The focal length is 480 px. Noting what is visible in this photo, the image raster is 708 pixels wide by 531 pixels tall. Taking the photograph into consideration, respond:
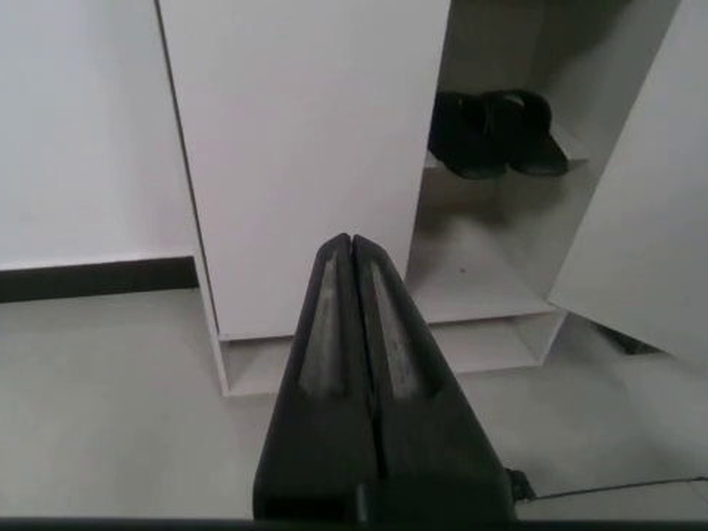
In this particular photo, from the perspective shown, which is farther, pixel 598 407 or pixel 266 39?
pixel 598 407

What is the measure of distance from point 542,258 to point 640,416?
0.249 meters

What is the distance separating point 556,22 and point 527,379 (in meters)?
0.454

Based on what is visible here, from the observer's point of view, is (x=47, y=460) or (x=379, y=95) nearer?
(x=379, y=95)

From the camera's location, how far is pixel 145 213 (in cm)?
68.3

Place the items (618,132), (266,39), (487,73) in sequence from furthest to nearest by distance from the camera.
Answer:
(487,73), (618,132), (266,39)

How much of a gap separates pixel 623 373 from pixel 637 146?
36.5 cm

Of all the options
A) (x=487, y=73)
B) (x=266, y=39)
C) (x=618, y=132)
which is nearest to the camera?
(x=266, y=39)

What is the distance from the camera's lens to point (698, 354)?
552 mm

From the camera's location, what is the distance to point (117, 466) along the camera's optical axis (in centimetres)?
54.1

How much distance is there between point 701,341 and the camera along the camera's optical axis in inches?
21.37

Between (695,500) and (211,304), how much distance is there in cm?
57.6

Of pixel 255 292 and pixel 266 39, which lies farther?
pixel 255 292

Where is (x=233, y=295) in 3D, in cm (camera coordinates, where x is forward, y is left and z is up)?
(50.1, 12.8, -3.2)

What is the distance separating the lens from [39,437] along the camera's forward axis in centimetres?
55.6

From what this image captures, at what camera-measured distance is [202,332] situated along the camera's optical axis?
703mm

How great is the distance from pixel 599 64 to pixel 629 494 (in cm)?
46.5

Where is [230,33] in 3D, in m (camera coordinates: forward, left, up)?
(0.339, 0.089, 0.167)

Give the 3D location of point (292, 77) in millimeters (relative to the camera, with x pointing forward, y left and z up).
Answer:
(368, 48, 144)

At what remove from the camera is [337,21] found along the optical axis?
0.347m

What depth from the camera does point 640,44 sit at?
451 mm

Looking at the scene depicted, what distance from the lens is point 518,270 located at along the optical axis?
2.208 ft

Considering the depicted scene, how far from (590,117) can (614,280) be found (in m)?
0.181
